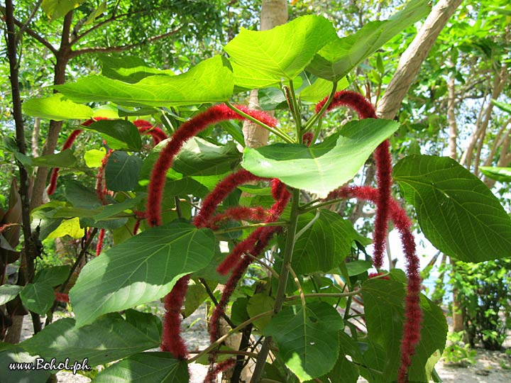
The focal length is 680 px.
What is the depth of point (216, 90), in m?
0.846
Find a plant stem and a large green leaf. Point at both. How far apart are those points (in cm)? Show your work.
Plant stem: pixel (282, 282), depth ≈ 96.6 cm
Large green leaf: pixel (159, 87), depth ≈ 82.0 cm
Offset in the image plane ≈ 29.9 cm
Depth offset = 96.6 - 82.0 = 14.6 cm
Straight-line distance = sqrt(offset in the image plane^2 + depth offset^2) = sqrt(29.9^2 + 14.6^2) = 33.3 cm
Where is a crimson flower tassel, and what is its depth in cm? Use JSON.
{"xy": [411, 272], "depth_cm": 85.0}
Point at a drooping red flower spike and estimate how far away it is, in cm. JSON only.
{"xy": [380, 162], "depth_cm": 80.8}
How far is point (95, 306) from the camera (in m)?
0.758
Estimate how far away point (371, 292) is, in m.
1.028
